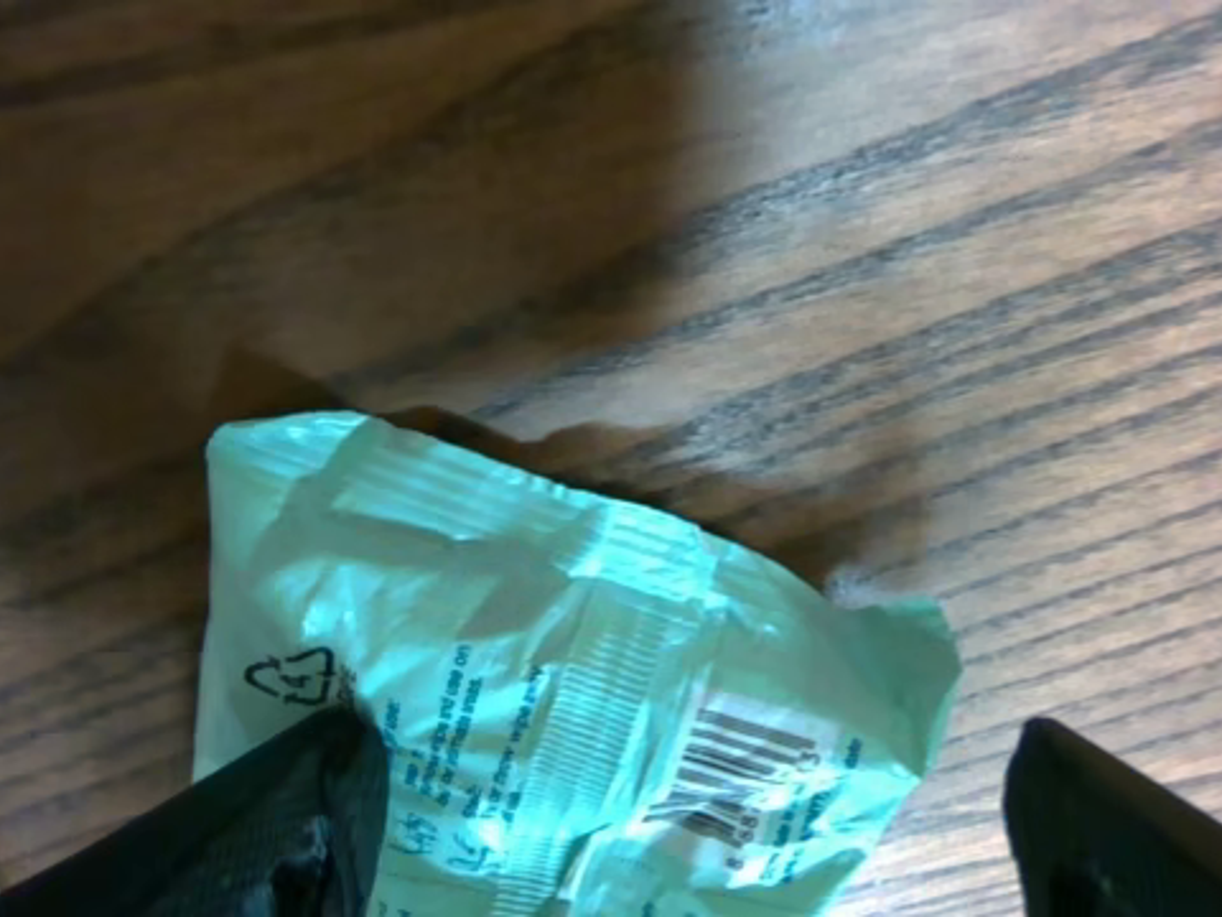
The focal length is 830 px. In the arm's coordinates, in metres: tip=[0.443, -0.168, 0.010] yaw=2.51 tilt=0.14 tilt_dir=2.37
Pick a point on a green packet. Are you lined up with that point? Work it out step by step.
Green packet: pixel (663, 727)
Spot straight below the gripper: (677, 753)
Offset right in the image: about -0.003 m
Offset up in the image: about 0.010 m
Image right, in the arm's axes = (cos(yaw), sin(yaw)) = (cos(2.51), sin(2.51)) = (-0.807, 0.590)
Image up, in the arm's axes = (-sin(yaw), cos(yaw)) = (-0.590, -0.807)
Move = offset right * image right + offset up * image up = -0.003 * (-0.807, 0.590) + 0.010 * (-0.590, -0.807) = (-0.003, -0.010) m
Target = tip + move = (0.443, -0.168) + (-0.003, -0.010) = (0.440, -0.178) m
Length of the move = sqrt((-0.003)^2 + (-0.010)^2) = 0.010 m
Lined up (within 0.02 m)? 0.010 < 0.02, so yes
